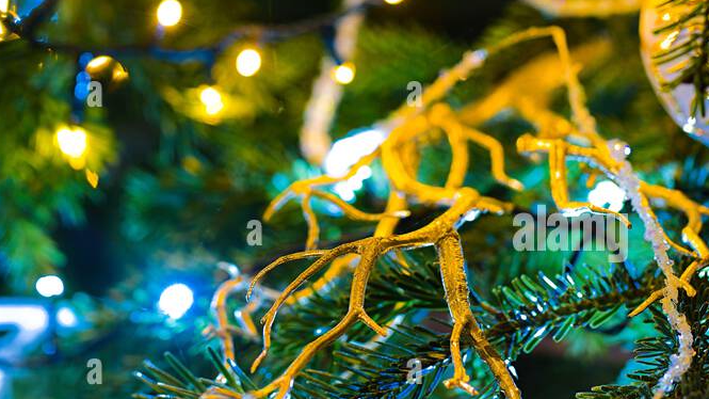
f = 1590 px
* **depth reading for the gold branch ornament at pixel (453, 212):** 41.8 centimetres.
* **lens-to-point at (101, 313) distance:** 57.0 centimetres.
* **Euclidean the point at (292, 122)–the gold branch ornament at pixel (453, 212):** 20.5 centimetres.
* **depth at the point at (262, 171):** 59.8 centimetres.
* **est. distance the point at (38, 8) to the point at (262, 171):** 10.6 centimetres.
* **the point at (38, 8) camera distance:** 56.3 centimetres.
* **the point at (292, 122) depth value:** 62.0 centimetres.
